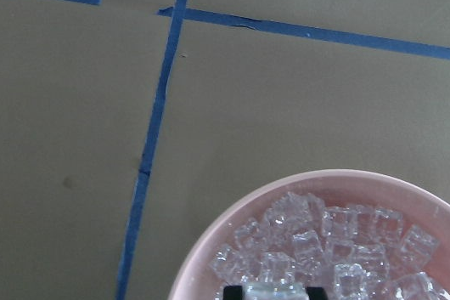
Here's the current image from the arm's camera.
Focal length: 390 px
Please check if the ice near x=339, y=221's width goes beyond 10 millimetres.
yes
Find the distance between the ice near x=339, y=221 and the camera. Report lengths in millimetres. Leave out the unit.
267
